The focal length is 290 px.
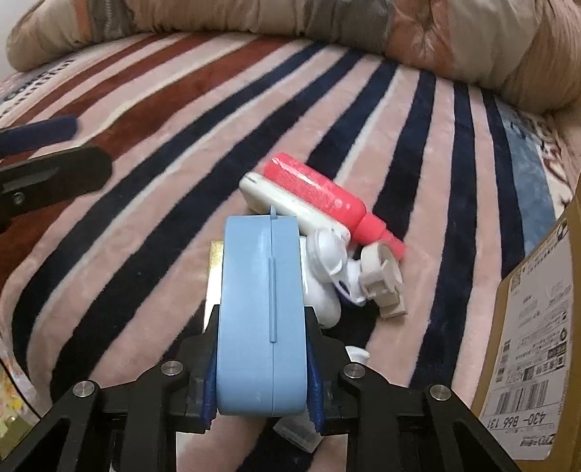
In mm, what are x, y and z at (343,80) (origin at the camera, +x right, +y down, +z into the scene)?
(82, -223, 377)

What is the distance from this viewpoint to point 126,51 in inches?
18.09

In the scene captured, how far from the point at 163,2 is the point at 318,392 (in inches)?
26.99

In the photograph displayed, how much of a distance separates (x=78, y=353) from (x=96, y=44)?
0.804m

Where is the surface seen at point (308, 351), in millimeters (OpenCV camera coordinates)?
(6, 38, 91)

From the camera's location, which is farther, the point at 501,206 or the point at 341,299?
the point at 501,206

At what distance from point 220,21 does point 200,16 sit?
0.151 feet

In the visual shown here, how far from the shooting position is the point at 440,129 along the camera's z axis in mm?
319

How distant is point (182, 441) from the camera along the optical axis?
125 millimetres

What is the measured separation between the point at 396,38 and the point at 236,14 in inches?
11.73

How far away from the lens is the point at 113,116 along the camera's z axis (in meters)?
0.301

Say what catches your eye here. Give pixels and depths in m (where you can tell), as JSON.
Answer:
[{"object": "white flat case", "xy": [287, 206], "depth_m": 0.191}, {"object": "light blue plastic case", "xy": [259, 316], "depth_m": 0.092}, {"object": "pink bottle", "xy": [321, 202], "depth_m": 0.200}, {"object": "open cardboard box", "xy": [567, 325]}, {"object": "white pump bottle", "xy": [330, 278], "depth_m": 0.153}]

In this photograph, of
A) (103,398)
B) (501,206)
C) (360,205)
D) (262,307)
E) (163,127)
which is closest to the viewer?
(103,398)

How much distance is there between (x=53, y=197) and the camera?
2.96 inches

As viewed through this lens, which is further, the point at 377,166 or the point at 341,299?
the point at 377,166

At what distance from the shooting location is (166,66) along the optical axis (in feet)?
1.287

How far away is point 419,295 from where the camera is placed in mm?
187

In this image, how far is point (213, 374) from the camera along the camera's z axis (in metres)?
0.079
